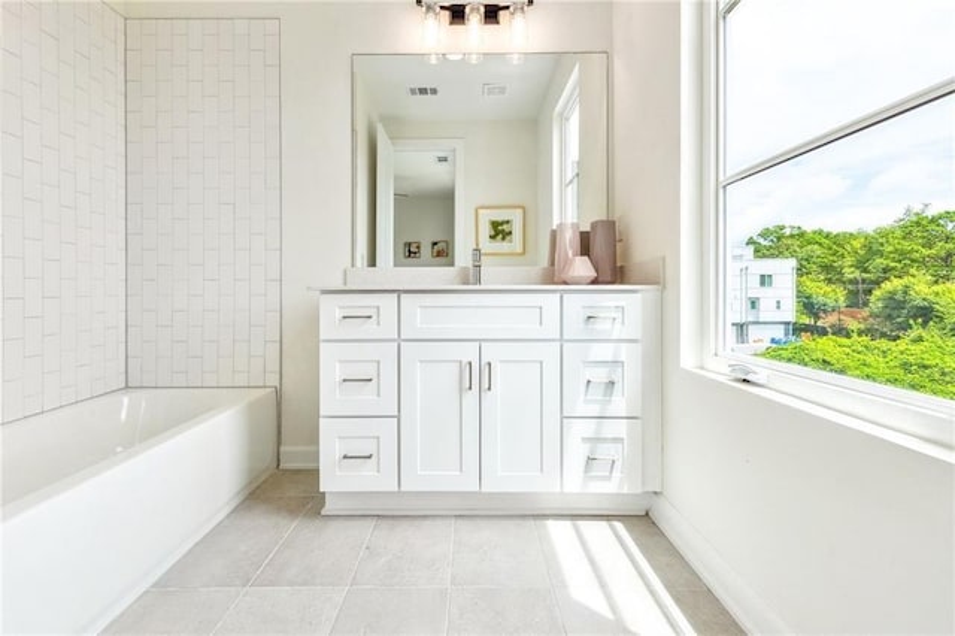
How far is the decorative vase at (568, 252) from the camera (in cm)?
228.7
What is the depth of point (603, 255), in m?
2.256
